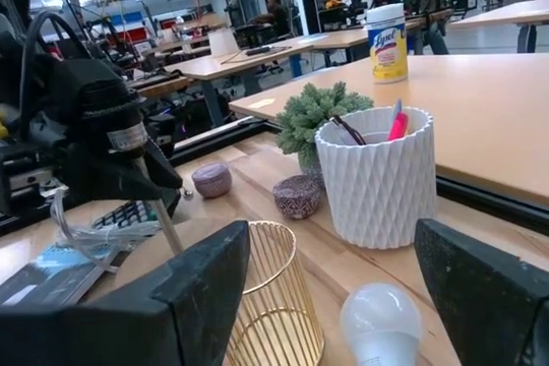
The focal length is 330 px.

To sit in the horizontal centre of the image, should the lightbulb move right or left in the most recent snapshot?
left

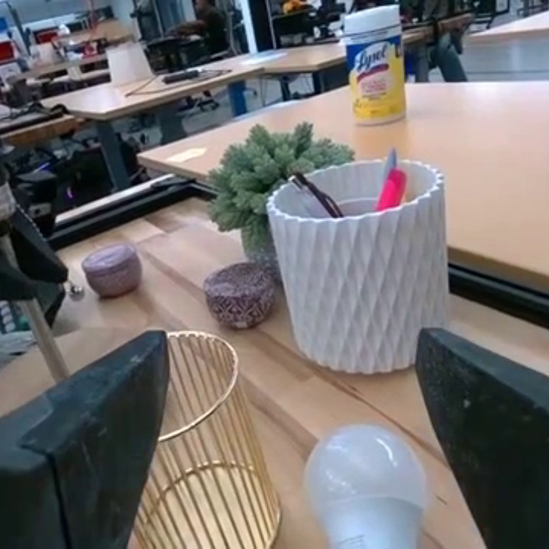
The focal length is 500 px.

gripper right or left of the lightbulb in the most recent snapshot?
left

